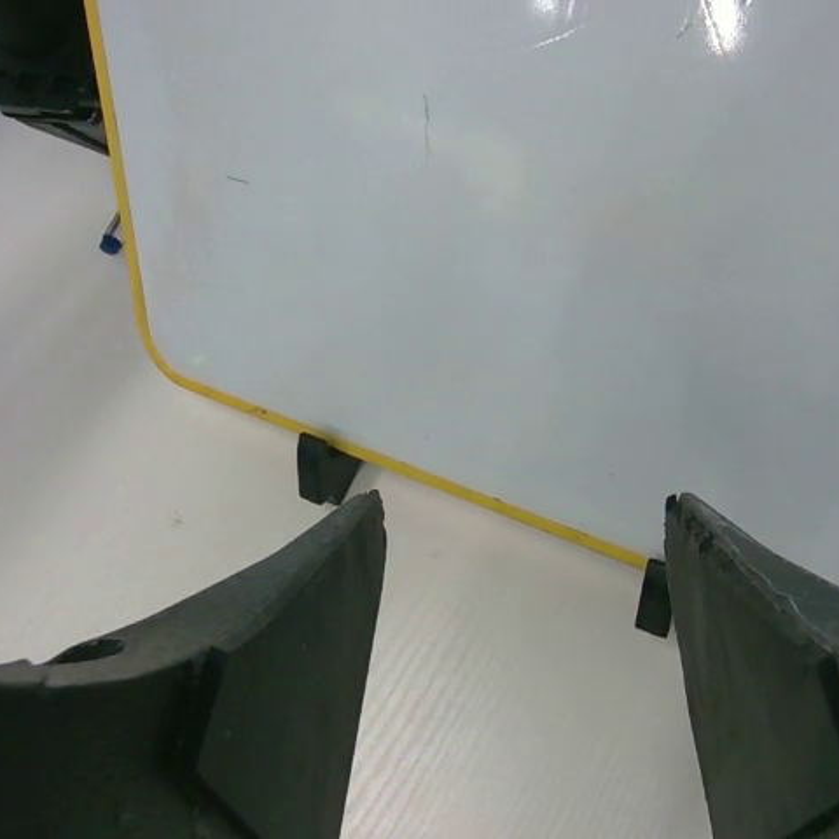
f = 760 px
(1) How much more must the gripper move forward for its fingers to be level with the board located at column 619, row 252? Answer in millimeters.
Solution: Around 109 mm forward.
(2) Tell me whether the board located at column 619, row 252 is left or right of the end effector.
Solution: From what I can see, right.
